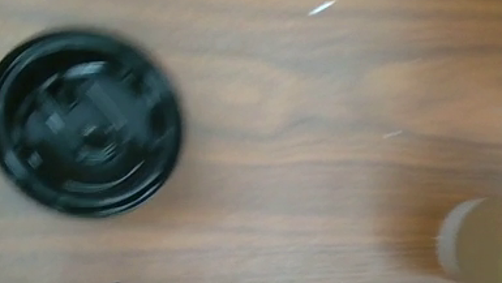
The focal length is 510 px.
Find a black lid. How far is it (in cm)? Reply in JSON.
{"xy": [84, 121], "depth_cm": 25.9}
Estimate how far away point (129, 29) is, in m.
0.280
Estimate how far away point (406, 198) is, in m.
0.334
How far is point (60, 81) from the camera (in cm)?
25.3
